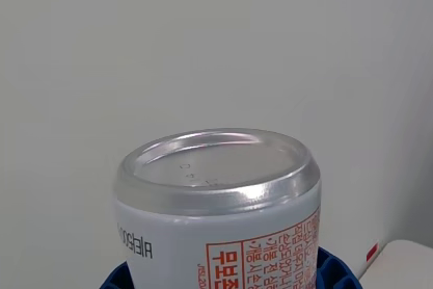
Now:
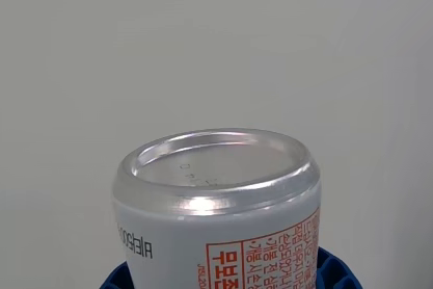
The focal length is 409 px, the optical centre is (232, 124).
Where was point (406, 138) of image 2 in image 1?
[406, 60]
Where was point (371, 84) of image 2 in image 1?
[373, 27]
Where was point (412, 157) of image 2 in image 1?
[413, 73]
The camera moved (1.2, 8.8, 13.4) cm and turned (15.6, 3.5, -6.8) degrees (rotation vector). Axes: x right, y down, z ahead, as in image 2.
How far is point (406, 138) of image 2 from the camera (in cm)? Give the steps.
Same point in image 1: (406, 60)
Lens distortion: small
Corrected for the turn = (406, 60) rotated by (-15.6, -3.5, 6.8) degrees = (377, 191)
Parallax in y = 191 - 138 = 53 px
Pixels from centre = 191 - 124 = 67 px
Depth = (focal length × move down - pixels from centre × move ahead) / parallax = (409 × 8.8 - 67 × 13.4) / 53 = (3599.2 - 897.8) / 53 = 2701.4 / 53 = 51.0 cm
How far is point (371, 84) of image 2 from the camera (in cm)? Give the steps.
Same point in image 1: (373, 27)
Lens distortion: small
Corrected for the turn = (373, 27) rotated by (-15.6, -3.5, 6.8) degrees = (346, 156)
Parallax in y = 156 - 84 = 72 px
Pixels from centre = 156 - 124 = 32 px
Depth = (focal length × move down - pixels from centre × move ahead) / parallax = (409 × 8.8 - 32 × 13.4) / 72 = (3599.2 - 428.8) / 72 = 3170.4 / 72 = 44.0 cm
